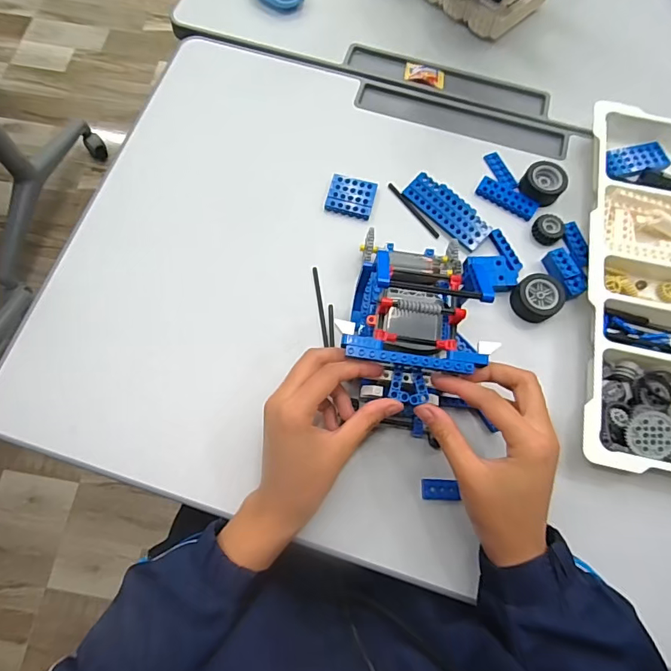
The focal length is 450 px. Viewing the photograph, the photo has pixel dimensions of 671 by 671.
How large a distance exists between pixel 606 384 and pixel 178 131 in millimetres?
495

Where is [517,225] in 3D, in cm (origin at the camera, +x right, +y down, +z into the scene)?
(18.7, -11.4, 47.3)

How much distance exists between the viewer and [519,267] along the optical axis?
0.451m

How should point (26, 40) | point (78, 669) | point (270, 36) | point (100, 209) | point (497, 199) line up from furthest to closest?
point (26, 40)
point (270, 36)
point (497, 199)
point (100, 209)
point (78, 669)

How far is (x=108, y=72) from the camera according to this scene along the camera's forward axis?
1.251m

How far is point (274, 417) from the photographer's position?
0.327 metres

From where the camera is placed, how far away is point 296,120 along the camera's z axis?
1.619 feet

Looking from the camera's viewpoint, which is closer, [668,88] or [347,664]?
[347,664]

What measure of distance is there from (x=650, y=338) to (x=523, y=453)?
0.221 meters

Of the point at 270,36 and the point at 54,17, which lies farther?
the point at 54,17

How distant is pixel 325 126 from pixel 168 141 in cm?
17.0

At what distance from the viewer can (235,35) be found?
1.748 ft

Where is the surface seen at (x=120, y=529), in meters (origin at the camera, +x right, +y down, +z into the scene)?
(-0.436, 0.392, 0.897)

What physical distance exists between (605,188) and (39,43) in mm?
1542

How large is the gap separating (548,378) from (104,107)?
4.535 feet

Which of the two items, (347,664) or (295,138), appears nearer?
(347,664)

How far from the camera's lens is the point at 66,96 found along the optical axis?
1223 millimetres

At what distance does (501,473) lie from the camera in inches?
12.57

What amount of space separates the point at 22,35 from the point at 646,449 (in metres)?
1.762

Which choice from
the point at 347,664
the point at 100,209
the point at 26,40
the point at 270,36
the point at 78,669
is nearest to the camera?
the point at 347,664

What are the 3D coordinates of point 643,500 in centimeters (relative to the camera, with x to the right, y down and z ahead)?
(25.6, 13.7, 39.4)

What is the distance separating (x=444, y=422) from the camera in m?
0.343

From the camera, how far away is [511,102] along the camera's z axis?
1.747ft
